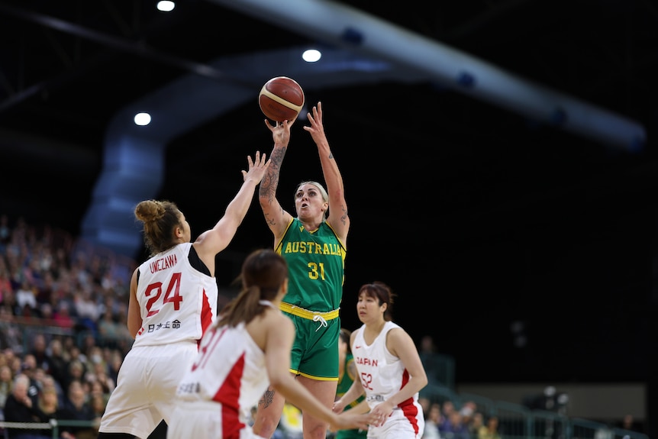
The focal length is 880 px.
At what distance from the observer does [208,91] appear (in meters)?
20.3

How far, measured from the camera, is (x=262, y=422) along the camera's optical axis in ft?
21.1

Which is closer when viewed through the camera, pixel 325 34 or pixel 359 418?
pixel 359 418

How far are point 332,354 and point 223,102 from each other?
14600 millimetres

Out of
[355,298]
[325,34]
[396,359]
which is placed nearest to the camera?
[396,359]

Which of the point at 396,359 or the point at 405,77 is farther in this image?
the point at 405,77

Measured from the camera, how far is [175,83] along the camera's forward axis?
20.7 metres

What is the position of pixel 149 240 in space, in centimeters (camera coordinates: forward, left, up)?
(577, 118, -14)

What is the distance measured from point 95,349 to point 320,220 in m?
9.29

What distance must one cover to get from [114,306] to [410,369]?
42.8 ft

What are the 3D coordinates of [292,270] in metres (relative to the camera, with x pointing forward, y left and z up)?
(6.65, 0.27, -0.39)

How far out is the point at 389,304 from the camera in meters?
7.47

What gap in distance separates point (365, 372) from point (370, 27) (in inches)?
430

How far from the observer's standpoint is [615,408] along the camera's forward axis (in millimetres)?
25766

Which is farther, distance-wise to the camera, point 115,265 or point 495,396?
point 495,396

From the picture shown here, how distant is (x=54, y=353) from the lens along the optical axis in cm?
1423

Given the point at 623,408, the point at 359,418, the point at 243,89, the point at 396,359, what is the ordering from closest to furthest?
the point at 359,418, the point at 396,359, the point at 243,89, the point at 623,408

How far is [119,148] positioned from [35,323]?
6765 millimetres

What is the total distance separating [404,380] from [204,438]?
3124 mm

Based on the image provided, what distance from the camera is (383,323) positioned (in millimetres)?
7430

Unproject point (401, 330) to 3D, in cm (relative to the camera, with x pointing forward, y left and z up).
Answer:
(719, -59, -91)

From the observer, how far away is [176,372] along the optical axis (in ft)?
17.4

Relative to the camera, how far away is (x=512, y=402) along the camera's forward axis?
28281 millimetres
